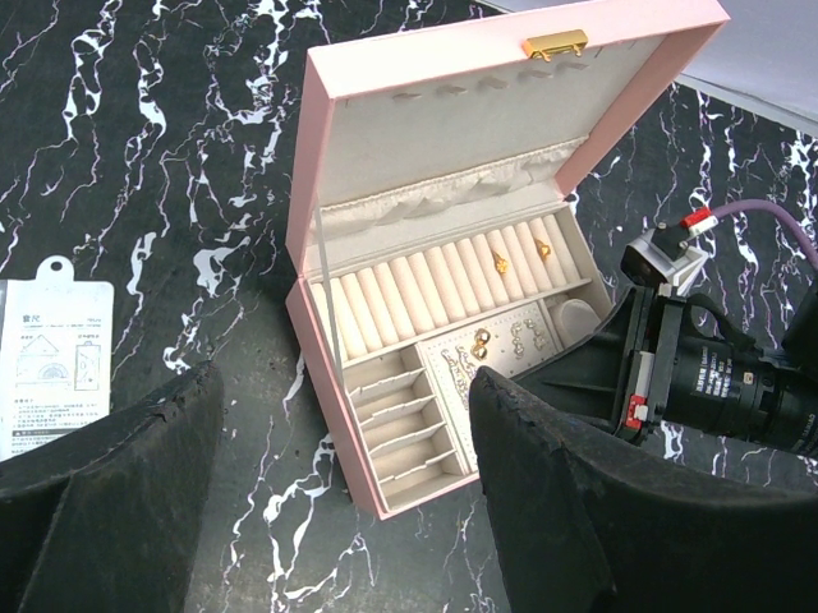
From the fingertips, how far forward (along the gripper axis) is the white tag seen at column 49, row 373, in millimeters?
136
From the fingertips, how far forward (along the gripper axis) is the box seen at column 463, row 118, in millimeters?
201
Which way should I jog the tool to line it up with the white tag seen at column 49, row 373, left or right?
left
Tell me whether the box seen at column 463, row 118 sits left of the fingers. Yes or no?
No.
